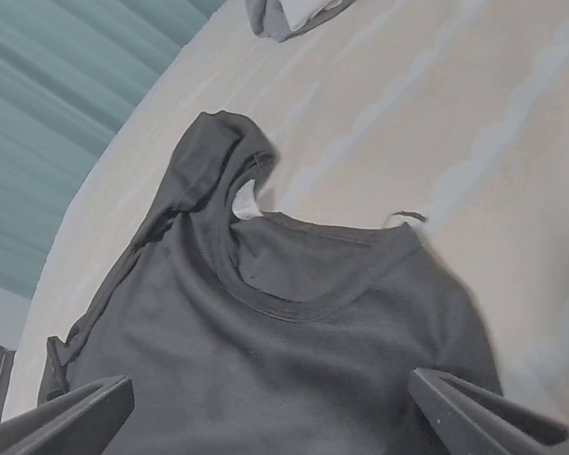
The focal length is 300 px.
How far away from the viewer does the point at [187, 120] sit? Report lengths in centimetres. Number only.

42.7

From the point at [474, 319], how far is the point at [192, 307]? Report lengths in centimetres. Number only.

17.4

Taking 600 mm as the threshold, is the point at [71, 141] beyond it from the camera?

Yes

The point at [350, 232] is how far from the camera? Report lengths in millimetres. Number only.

150

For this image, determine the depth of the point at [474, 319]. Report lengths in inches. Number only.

3.8

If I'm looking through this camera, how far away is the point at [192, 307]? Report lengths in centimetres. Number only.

20.6

